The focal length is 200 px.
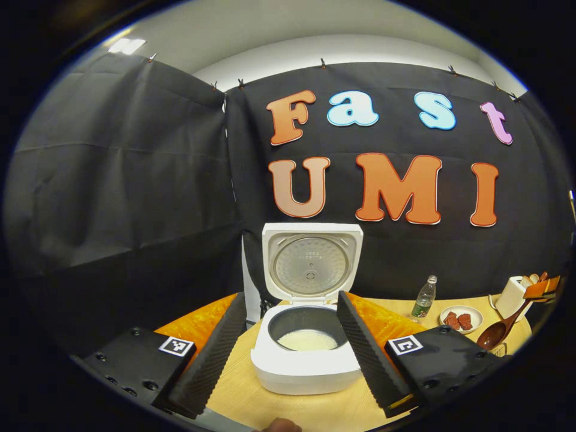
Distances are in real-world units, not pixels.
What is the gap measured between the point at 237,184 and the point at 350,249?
0.86 m

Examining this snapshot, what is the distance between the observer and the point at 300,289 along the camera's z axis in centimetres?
51.6

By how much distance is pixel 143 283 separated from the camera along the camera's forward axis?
1.630 feet

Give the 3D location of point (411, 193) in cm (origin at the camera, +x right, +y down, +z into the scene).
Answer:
(49.6, -10.5, 65.4)

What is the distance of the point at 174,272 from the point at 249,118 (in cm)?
106.3

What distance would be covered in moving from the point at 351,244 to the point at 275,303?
1008 mm

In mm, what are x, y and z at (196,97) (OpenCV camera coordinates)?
(-537, -796, 832)

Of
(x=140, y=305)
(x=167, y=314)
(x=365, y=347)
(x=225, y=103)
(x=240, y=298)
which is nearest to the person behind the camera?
(x=365, y=347)

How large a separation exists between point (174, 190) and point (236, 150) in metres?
0.54

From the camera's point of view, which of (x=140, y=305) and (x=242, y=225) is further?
(x=242, y=225)

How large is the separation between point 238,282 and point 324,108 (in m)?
1.24

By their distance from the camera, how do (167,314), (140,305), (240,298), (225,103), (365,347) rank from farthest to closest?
1. (225,103)
2. (167,314)
3. (140,305)
4. (240,298)
5. (365,347)

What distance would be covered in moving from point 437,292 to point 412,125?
835mm

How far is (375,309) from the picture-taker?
0.11 meters

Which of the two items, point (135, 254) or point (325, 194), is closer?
point (135, 254)

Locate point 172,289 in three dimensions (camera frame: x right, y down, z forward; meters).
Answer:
(-0.471, 0.338, 0.626)

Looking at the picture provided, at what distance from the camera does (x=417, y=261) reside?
2.192 feet

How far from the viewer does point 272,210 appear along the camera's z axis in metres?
1.09

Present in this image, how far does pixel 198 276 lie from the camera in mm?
778

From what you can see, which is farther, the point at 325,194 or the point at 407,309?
the point at 325,194

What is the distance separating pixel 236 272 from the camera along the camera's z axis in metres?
1.07

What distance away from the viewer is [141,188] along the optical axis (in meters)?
0.54

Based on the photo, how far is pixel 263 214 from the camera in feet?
3.66
